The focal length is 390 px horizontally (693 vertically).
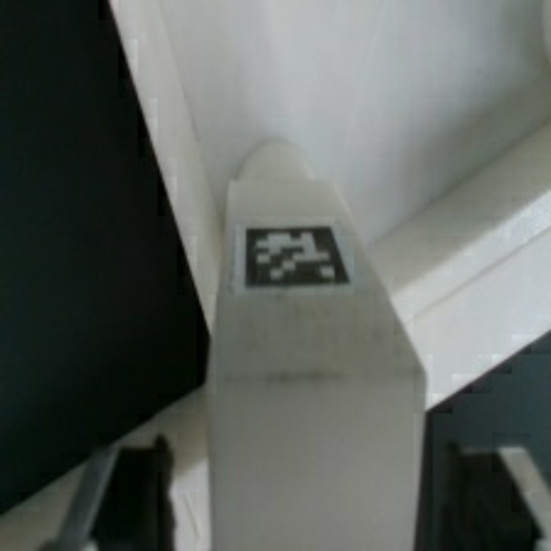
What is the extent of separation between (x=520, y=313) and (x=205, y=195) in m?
0.10

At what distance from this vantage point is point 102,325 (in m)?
0.15

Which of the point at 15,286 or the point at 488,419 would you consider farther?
the point at 488,419

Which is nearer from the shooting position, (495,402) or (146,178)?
(146,178)

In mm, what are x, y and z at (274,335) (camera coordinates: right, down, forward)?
(-1, 6, 61)

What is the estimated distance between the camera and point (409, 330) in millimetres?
125

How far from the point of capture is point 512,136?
14.2 cm

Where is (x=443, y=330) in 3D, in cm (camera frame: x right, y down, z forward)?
(5.3, 1.1, 12.5)

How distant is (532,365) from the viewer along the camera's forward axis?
0.16 meters

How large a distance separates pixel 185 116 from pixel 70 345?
7.0 centimetres

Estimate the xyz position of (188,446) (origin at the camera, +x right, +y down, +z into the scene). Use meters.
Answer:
(-0.033, 0.035, 0.139)

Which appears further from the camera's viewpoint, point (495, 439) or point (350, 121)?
point (495, 439)

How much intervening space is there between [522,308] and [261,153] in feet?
0.29

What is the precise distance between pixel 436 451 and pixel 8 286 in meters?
0.17

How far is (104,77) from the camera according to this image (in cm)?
12.9

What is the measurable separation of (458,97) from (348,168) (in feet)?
0.13

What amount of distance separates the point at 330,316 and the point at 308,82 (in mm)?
79

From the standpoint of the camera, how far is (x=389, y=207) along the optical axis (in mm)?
144

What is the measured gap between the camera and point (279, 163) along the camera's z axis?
131mm

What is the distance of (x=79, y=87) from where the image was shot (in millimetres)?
129

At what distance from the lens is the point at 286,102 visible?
0.438 ft
